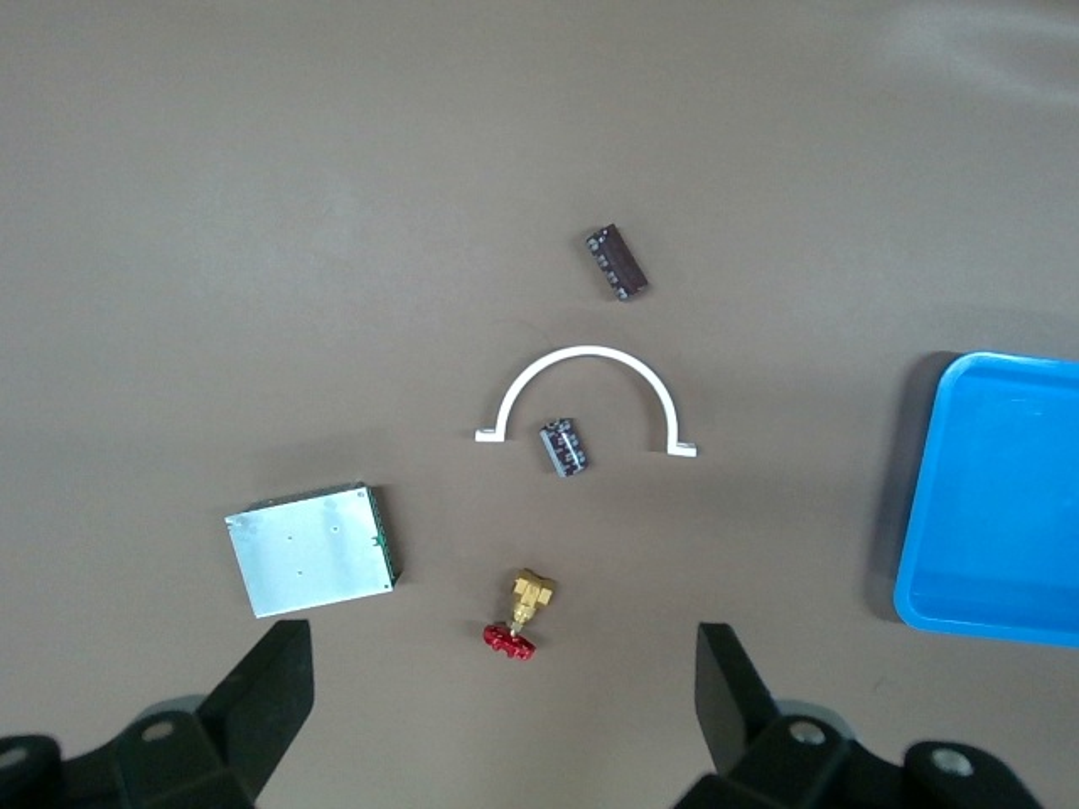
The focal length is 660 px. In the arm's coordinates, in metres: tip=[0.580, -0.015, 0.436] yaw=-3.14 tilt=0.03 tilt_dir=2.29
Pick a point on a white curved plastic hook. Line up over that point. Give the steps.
White curved plastic hook: at (493, 433)
Where the gripper would land: (526, 427)
Gap right in the image ≈ -0.029 m
Gap up in the image ≈ -0.001 m
Image right, in the arm's axes = (cos(yaw), sin(yaw)) = (cos(-3.14), sin(-3.14)) = (-1.000, -0.002)
Image up, in the arm's axes = (-sin(yaw), cos(yaw)) = (0.002, -1.000)
Move = gap right × image right + gap up × image up = -0.029 × (-1.000, -0.002) + (-0.001) × (0.002, -1.000) = (0.029, 0.001) m
New position = tip + move = (0.580, -0.015) + (0.029, 0.001) = (0.609, -0.014) m
Length of the move = √(0.029² + 0.001²) = 0.029 m
Lined up before the move (within 0.02 m)? 0.029 ≥ 0.02, so no
